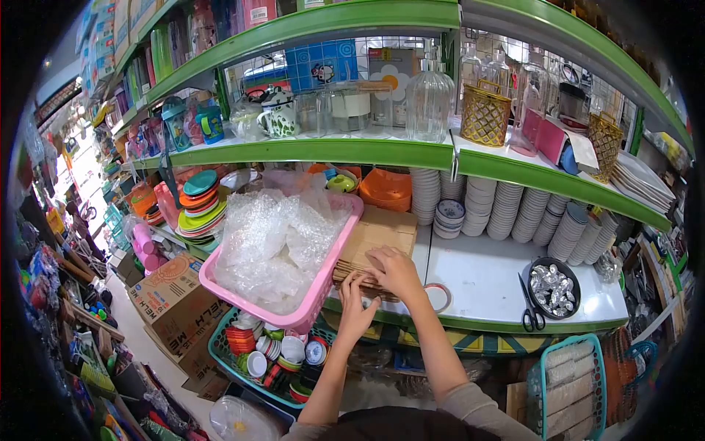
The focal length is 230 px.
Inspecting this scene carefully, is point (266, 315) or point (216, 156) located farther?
point (216, 156)

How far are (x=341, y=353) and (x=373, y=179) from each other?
1.842 ft

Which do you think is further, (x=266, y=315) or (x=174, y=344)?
(x=174, y=344)

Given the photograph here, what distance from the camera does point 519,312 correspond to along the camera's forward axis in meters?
0.43

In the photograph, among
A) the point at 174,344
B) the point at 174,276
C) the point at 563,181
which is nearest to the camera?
the point at 563,181

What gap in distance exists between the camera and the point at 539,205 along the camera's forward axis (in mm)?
524

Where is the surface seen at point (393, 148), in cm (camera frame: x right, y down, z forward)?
(5.9, -11.6, 36.0)

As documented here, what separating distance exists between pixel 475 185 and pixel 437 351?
44.1 cm

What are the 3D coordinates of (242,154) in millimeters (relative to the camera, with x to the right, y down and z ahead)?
(-258, -144, 444)

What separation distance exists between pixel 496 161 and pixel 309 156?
33.7 cm

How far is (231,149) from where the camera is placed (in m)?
0.46

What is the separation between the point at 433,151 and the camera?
33.6 centimetres

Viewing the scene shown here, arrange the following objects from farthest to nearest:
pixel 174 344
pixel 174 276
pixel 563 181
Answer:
pixel 174 276
pixel 174 344
pixel 563 181

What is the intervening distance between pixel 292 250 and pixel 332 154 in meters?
0.22

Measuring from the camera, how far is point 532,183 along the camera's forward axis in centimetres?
33.1

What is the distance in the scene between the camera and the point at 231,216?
0.52 m

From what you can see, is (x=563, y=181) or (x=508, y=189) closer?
(x=563, y=181)

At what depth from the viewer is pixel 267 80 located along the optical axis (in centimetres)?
67.5

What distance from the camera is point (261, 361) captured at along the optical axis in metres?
0.61

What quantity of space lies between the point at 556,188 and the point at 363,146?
1.291 feet

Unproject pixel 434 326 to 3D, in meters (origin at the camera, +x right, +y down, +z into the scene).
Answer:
(0.145, 0.204, 0.374)

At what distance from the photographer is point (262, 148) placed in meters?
0.42

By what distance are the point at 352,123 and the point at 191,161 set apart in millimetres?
465
